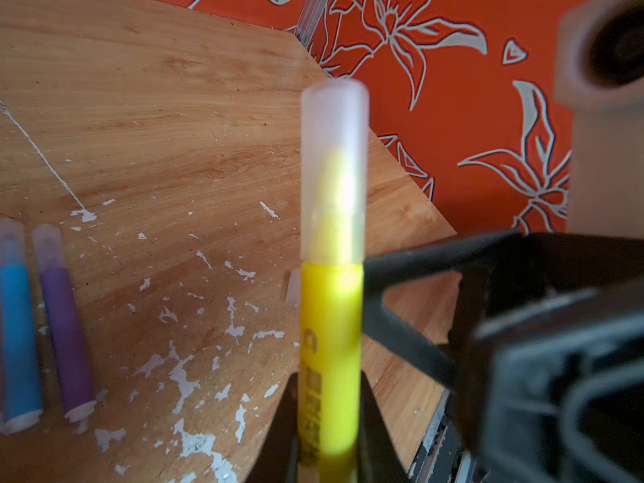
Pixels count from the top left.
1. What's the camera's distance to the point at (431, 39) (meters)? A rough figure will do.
0.55 meters.
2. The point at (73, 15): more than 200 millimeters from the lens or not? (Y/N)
Y.
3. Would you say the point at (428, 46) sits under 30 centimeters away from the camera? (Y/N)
N.
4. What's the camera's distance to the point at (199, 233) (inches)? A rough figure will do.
11 inches.
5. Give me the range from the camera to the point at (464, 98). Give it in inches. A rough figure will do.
22 inches.
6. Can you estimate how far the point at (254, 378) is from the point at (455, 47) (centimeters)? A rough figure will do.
65 centimeters.
